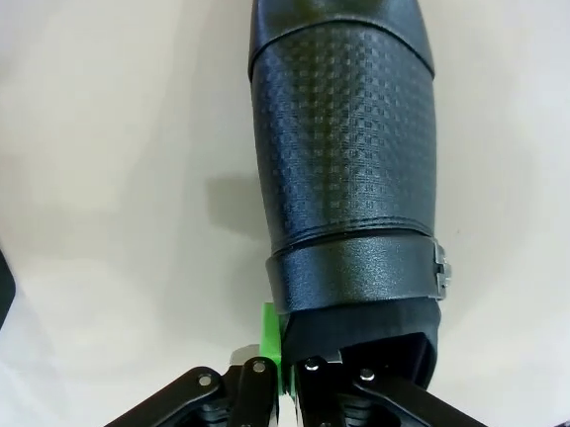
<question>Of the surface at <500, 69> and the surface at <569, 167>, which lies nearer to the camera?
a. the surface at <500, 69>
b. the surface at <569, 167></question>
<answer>a</answer>
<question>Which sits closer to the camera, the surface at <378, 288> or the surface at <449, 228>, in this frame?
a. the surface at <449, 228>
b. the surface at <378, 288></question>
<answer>b</answer>
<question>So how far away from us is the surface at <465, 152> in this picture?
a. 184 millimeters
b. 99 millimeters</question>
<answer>a</answer>
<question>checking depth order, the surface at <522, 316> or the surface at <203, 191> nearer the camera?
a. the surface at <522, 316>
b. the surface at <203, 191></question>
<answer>b</answer>
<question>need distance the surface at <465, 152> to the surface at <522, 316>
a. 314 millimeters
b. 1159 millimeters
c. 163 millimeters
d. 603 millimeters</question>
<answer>c</answer>
